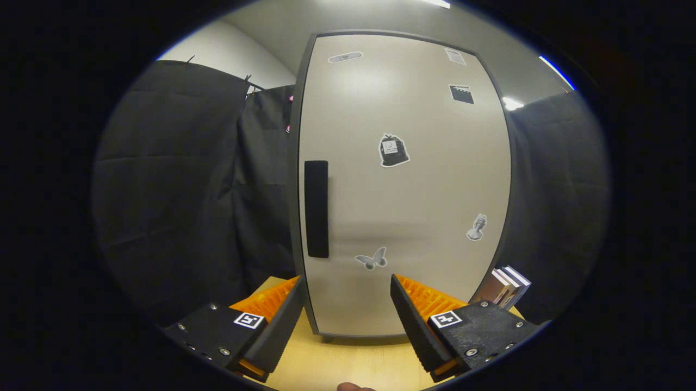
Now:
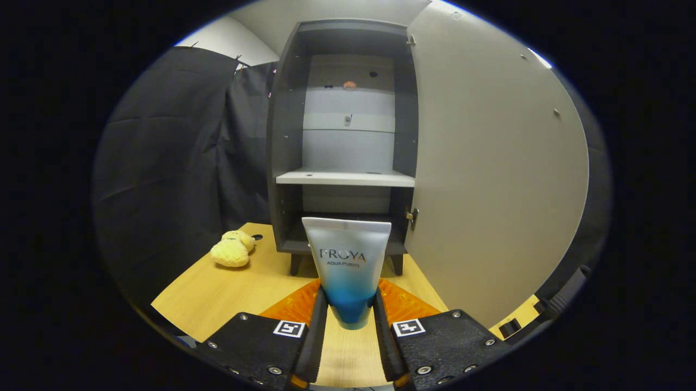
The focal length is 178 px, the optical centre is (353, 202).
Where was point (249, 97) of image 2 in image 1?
[261, 133]
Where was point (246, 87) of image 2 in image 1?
[260, 117]
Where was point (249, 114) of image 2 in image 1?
[262, 151]
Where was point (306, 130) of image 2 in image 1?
hidden
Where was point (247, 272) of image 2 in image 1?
hidden
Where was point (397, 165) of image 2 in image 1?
hidden
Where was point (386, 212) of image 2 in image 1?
hidden
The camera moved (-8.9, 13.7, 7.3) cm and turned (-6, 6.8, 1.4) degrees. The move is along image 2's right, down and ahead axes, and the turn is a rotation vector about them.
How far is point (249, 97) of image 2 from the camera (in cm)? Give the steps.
Match in image 1: (261, 133)
Lens distortion: too large to triangulate
Estimated depth: about 75.3 cm
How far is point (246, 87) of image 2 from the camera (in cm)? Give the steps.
Match in image 1: (260, 117)
Lens distortion: too large to triangulate
Estimated depth: about 73.4 cm
